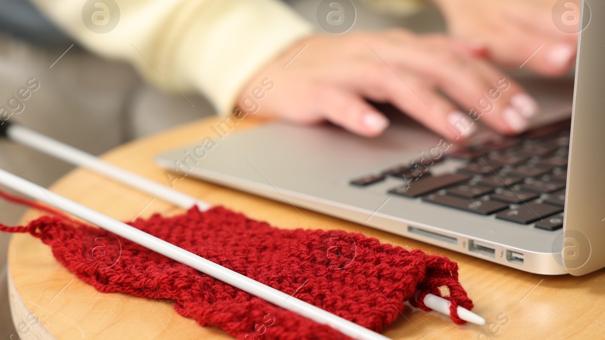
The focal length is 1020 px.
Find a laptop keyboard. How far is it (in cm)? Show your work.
Location: (493, 177)
Edge pixels: (350, 182), (566, 173)
Span in pixels = sqrt((566 - 350)^2 + (182 - 173)^2) = 216 px
Real span ≈ 11.0 cm
Depth = focal length * real span / span in pixels = 1020 * 11.0 / 216 = 51.9 cm
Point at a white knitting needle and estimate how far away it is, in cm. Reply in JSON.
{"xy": [218, 269], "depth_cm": 43.3}
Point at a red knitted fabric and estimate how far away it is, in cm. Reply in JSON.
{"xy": [269, 262], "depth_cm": 45.0}
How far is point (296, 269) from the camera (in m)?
0.441
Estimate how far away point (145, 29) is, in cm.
76.8
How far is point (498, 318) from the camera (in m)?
0.428
